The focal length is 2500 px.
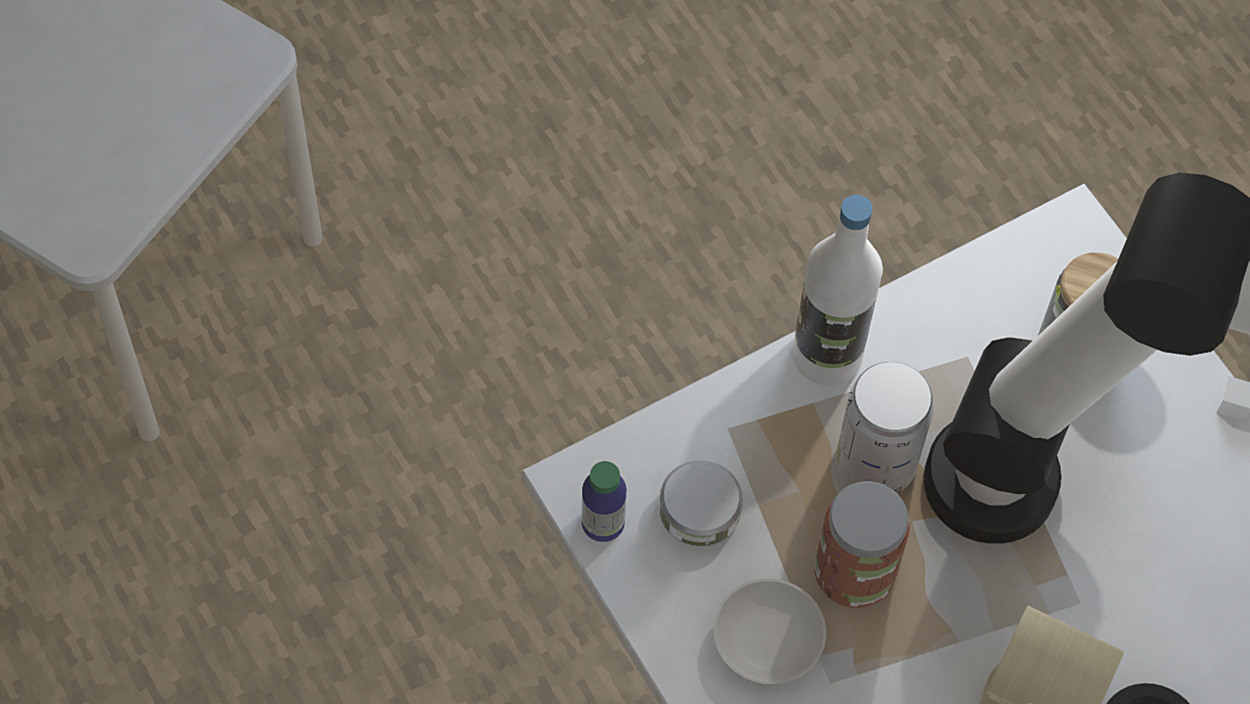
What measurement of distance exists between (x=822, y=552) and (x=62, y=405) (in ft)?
4.662

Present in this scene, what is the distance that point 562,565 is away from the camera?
341.5cm

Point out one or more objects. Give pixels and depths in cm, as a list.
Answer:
- bottle [838,299]: 250.6 cm

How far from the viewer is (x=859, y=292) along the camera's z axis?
250.2 cm

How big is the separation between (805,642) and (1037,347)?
1.329ft

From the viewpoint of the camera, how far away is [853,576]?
8.125 ft

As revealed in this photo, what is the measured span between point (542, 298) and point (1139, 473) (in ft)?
3.935

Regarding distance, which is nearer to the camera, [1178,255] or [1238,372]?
[1178,255]

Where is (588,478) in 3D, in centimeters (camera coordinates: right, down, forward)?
(-3.6, 12.7, 250.9)

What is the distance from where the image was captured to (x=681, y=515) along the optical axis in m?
2.556

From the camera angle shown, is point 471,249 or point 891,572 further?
point 471,249

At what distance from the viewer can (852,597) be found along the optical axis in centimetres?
252.1

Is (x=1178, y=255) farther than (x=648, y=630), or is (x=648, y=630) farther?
(x=648, y=630)

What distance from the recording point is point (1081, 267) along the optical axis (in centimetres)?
258.1

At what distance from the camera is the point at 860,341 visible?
260.3 centimetres

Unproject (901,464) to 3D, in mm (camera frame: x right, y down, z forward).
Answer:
(280, 114, 2538)

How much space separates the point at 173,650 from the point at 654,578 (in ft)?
3.348

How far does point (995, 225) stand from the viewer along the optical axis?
3.686 meters
